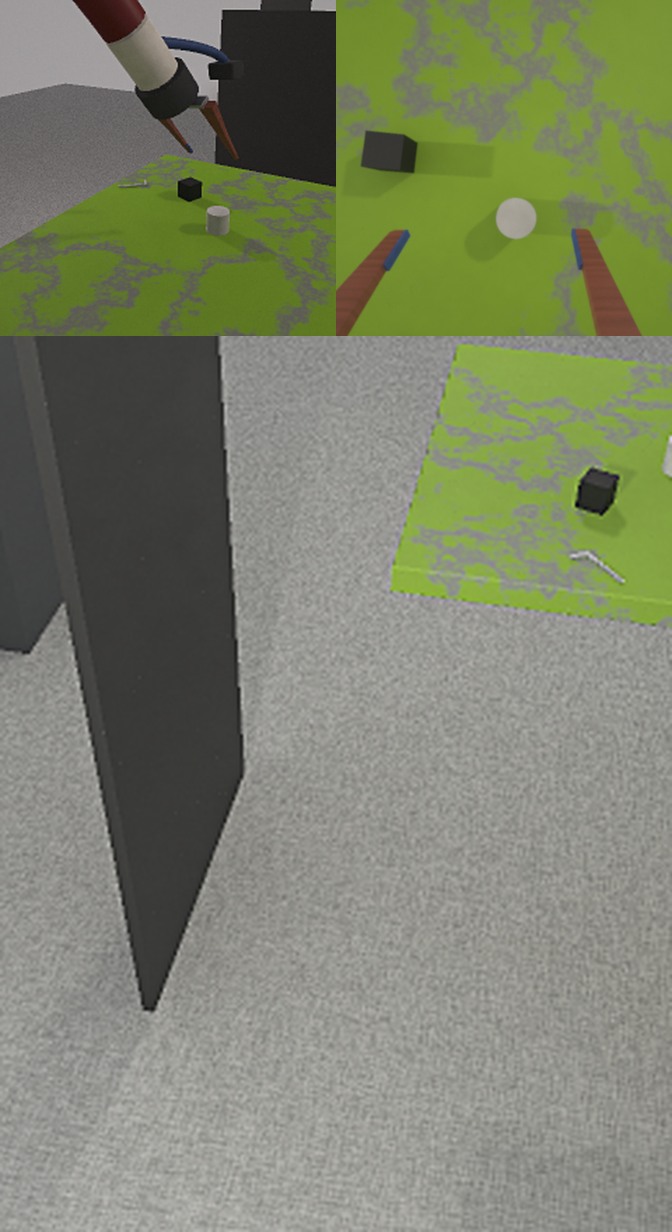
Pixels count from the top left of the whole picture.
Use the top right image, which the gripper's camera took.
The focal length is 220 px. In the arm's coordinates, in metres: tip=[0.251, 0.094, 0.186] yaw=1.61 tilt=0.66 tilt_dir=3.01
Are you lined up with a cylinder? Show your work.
Cylinder: at (516, 218)
Where the gripper would land if lowered straight down: (496, 212)
Gap right in the image ≈ 0.018 m
Gap up in the image ≈ -0.003 m
Image right, in the arm's axes = (cos(yaw), sin(yaw)) = (cos(1.61), sin(1.61)) = (-0.039, 0.999)
Image up, in the arm's axes = (-sin(yaw), cos(yaw)) = (-0.999, -0.039)
Move = gap right · image right + gap up · image up = 0.018 · (-0.039, 0.999) + (-0.003) · (-0.999, -0.039) = (0.002, 0.018) m
Target = tip + move = (0.251, 0.094) + (0.002, 0.018) = (0.253, 0.112) m
Distance to move = √(0.002² + 0.018²) = 0.018 m
Lined up (within 0.02 m)? 0.018 < 0.02, so yes
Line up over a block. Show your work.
Block: at (389, 152)
Where the gripper would land if lowered straight down: (496, 212)
Gap right in the image ≈ -0.090 m
Gap up in the image ≈ 0.055 m
Image right, in the arm's axes = (cos(yaw), sin(yaw)) = (cos(1.61), sin(1.61)) = (-0.039, 0.999)
Image up, in the arm's axes = (-sin(yaw), cos(yaw)) = (-0.999, -0.039)
Move = gap right · image right + gap up · image up = -0.090 · (-0.039, 0.999) + 0.055 · (-0.999, -0.039) = (-0.051, -0.092) m
Target = tip + move = (0.251, 0.094) + (-0.051, -0.092) = (0.200, 0.002) m
Distance to move = √((-0.051)² + (-0.092)²) = 0.105 m
Lined up to begin with (within 0.02 m)? 0.105 ≥ 0.02, so no
